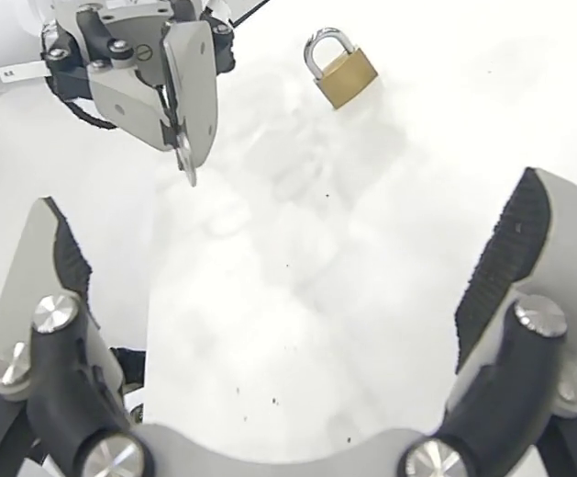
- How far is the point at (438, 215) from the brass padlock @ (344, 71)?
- 0.149m
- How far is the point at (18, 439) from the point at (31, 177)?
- 3.491m
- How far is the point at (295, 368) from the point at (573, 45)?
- 0.254m
